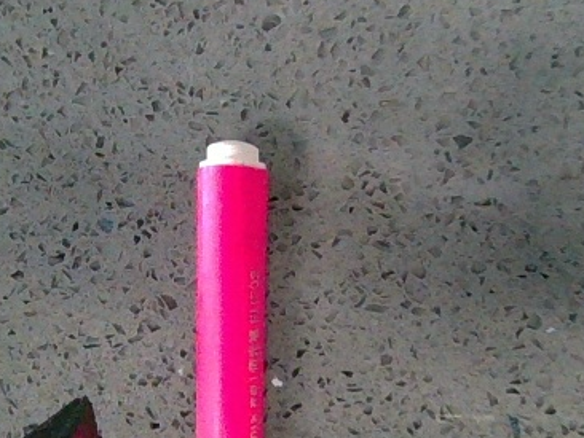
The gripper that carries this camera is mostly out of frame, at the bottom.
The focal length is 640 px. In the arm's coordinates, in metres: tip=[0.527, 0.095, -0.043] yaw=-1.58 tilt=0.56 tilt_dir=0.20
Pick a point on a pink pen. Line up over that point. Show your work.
Pink pen: at (233, 174)
Where the gripper would land: (354, 378)
Offset right in the image: about -0.027 m
Offset up in the image: about 0.046 m
Image right, in the arm's axes = (cos(yaw), sin(yaw)) = (cos(-1.58), sin(-1.58)) = (-0.009, -1.000)
Image up, in the arm's axes = (-sin(yaw), cos(yaw)) = (1.000, -0.009)
Move = offset right * image right + offset up * image up = -0.027 * (-0.009, -1.000) + 0.046 * (1.000, -0.009) = (0.046, 0.027) m
Target = tip + move = (0.527, 0.095) + (0.046, 0.027) = (0.573, 0.122) m
Length of the move = sqrt(0.046^2 + 0.027^2) = 0.053 m
Lined up before the move (within 0.02 m)? 0.053 >= 0.02, so no
